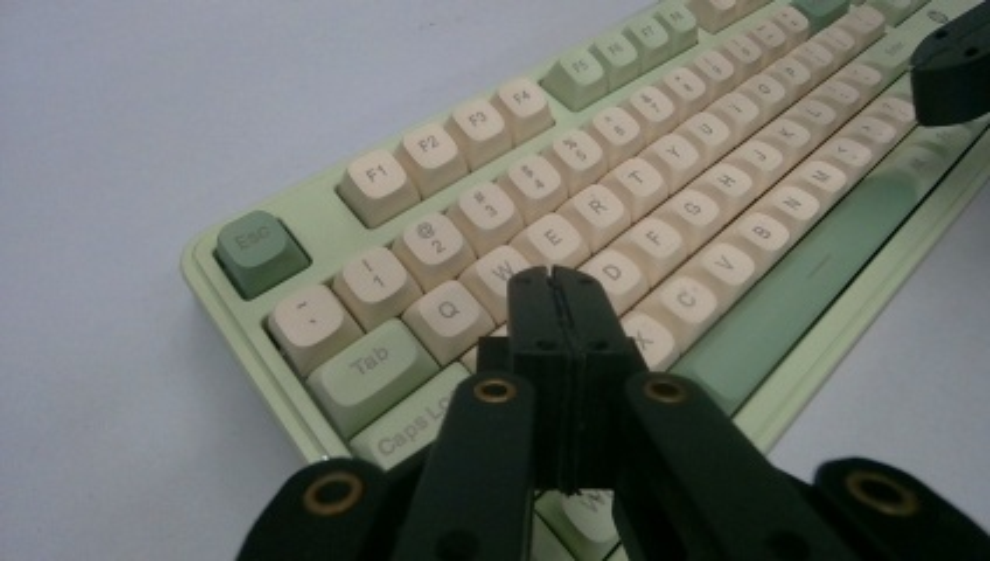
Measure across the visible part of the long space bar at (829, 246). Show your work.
True size ≈ 1.8 cm
Opposite edges: (813, 229), (855, 272)
Size in the image = √((855 - 813)² + (272 - 229)²) = 60 px
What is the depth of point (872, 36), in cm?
21.9
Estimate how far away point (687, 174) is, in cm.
16.6
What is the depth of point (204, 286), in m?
0.133
